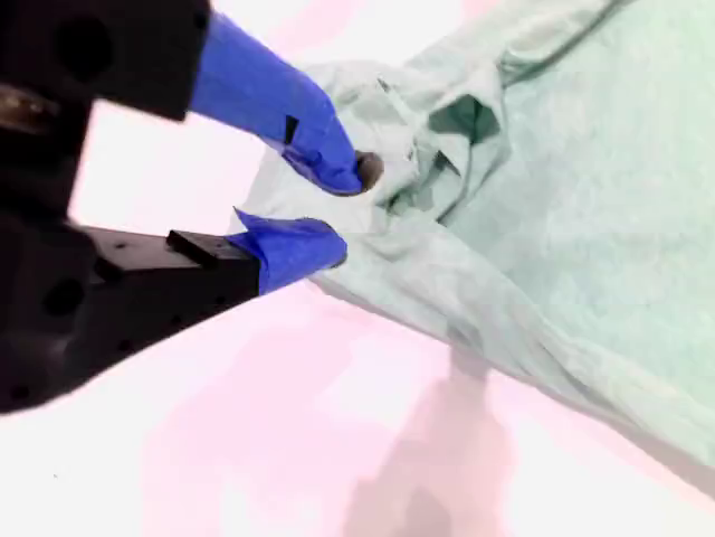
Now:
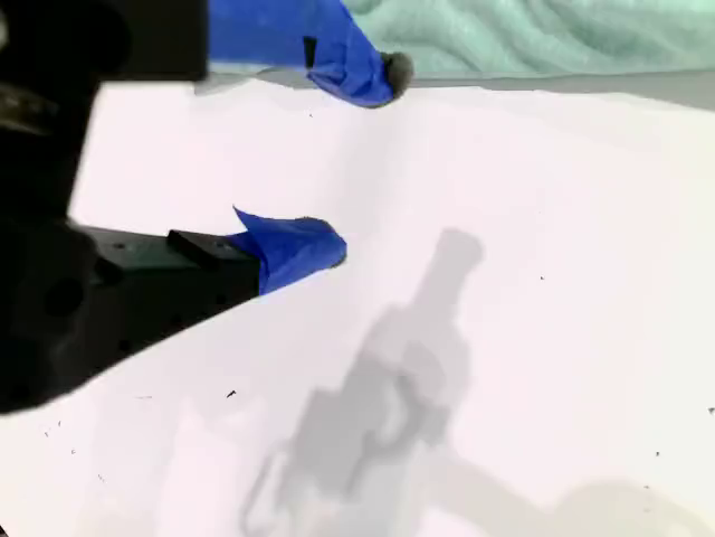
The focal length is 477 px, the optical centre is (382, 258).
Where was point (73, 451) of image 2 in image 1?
out of view
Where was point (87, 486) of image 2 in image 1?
out of view
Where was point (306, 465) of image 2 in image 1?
out of view
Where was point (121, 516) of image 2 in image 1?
out of view
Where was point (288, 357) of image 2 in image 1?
[417, 513]
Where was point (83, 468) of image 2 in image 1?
out of view
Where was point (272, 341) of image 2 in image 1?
[394, 491]
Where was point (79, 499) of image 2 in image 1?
out of view
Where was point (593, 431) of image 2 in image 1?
out of view
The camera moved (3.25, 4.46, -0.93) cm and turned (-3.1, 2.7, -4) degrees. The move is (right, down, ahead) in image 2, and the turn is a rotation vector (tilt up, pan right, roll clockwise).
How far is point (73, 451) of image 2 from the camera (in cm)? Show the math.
Match in image 1: out of view, so can't triangulate
Depth ≈ 23.8 cm
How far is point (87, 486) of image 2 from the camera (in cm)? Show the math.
Match in image 1: out of view, so can't triangulate
Depth ≈ 22.8 cm
